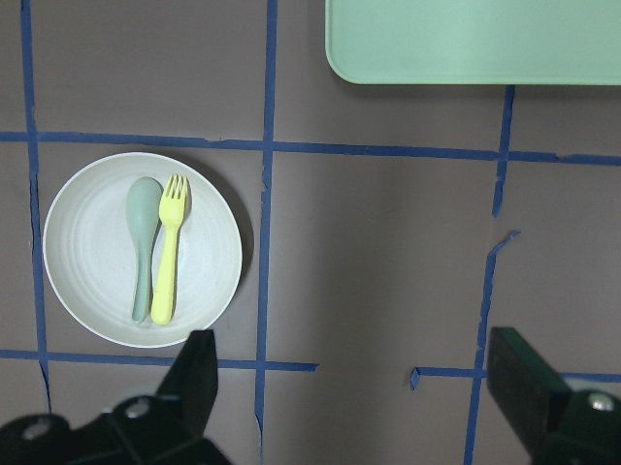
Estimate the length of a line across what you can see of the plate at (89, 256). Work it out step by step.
Physical size ≈ 19.6 cm
Edge pixels: (58, 298), (224, 201)
Size in the image = sqrt((224 - 58)^2 + (298 - 201)^2) = 192 px
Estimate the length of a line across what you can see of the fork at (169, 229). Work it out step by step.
Physical size ≈ 15.5 cm
Edge pixels: (158, 324), (176, 175)
Size in the image = sqrt((176 - 158)^2 + (324 - 175)^2) = 150 px
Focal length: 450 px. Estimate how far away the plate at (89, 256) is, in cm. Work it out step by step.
Distance from the camera = focal length * physical size / size in the image = 450 * 19.6 / 192 = 45.9 cm
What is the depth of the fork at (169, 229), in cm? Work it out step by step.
Distance from the camera = focal length * physical size / size in the image = 450 * 15.5 / 150 = 46.5 cm
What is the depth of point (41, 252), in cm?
48.1
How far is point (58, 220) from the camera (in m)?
0.449
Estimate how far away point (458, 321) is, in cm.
48.7
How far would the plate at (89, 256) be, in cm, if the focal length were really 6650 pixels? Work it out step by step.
Distance from the camera = focal length * physical size / size in the image = 6650 * 19.6 / 192 = 678.9 cm
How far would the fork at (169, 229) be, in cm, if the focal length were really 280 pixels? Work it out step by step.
Distance from the camera = focal length * physical size / size in the image = 280 * 15.5 / 150 = 28.9 cm
